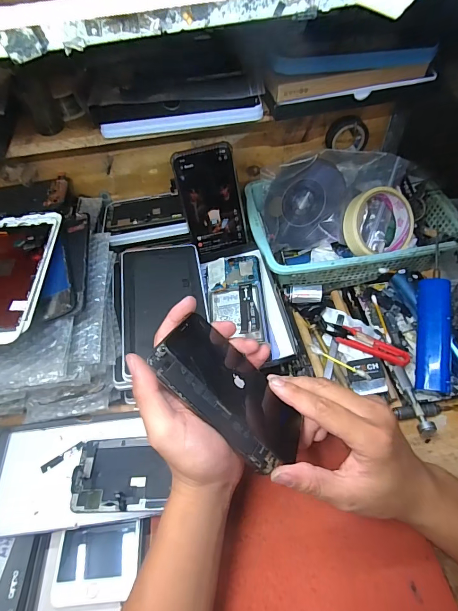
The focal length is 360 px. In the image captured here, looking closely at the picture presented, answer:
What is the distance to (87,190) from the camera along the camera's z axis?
513 millimetres

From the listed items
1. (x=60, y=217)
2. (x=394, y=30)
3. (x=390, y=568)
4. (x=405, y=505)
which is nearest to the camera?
(x=405, y=505)

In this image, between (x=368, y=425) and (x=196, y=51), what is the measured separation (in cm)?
41.9

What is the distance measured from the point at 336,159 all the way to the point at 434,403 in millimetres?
346

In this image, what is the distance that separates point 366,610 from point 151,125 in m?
0.510

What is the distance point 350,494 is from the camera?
0.887ft

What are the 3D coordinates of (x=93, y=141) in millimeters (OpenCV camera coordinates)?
(-154, -187, 404)

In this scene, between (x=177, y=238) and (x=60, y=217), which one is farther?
(x=177, y=238)

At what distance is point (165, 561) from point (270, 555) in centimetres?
11.9

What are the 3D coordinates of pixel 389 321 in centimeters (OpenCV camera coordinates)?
(21.0, 2.1, 46.4)

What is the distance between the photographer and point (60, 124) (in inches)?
16.02

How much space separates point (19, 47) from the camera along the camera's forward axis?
15.6 centimetres

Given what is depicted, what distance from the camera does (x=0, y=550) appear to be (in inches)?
13.52

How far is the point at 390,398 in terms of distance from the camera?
403mm

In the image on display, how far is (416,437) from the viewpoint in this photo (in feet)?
1.266

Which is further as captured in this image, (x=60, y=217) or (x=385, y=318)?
(x=385, y=318)

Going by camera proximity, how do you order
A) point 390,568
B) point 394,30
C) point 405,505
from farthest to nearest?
point 394,30 → point 390,568 → point 405,505

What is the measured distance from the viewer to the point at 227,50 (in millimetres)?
391

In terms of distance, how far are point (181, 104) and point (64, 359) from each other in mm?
282

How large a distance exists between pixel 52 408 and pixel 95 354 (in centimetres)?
10.8

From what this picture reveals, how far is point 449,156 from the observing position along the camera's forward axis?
2.385ft

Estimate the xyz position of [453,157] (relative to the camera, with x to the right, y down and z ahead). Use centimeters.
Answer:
(45.7, -30.2, 72.4)

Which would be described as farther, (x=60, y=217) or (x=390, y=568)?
(x=60, y=217)
